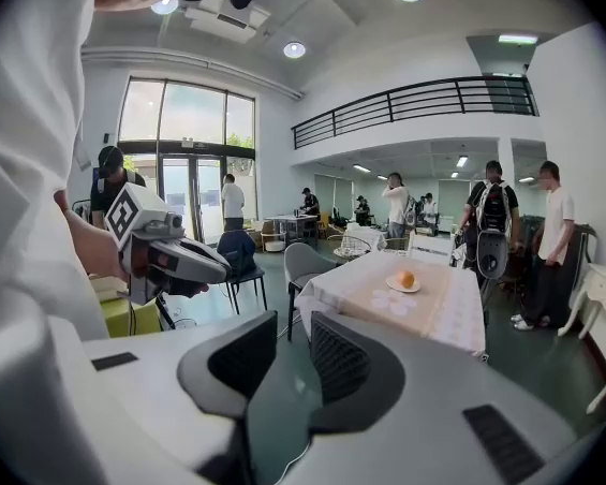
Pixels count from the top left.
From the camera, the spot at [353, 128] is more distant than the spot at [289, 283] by 2.47 meters.
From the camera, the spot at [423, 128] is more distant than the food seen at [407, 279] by 1.76 meters.
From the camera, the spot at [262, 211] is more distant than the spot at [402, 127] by 2.02 meters.
